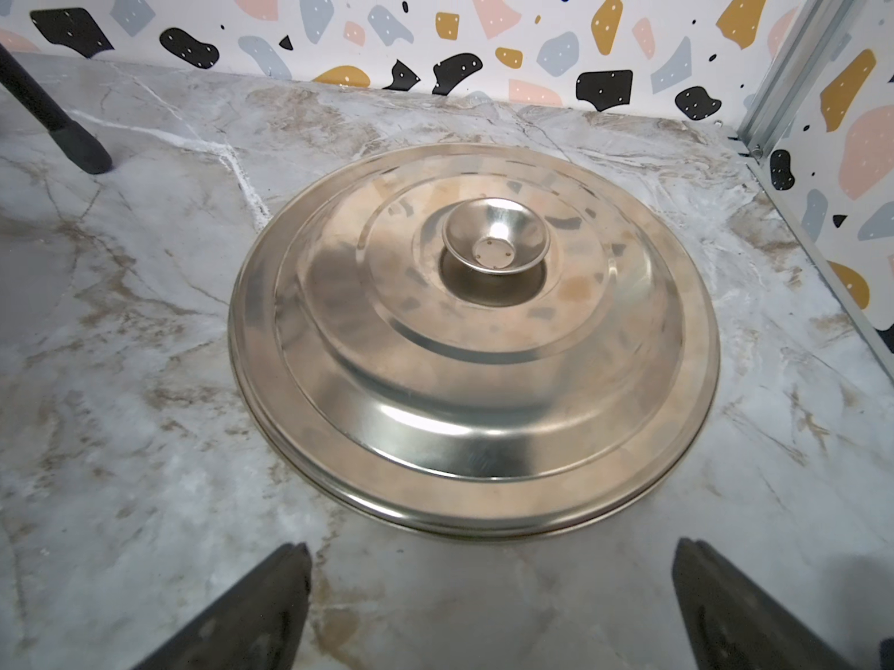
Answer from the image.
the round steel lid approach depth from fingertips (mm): 102
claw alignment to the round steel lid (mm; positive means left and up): (11, 6)
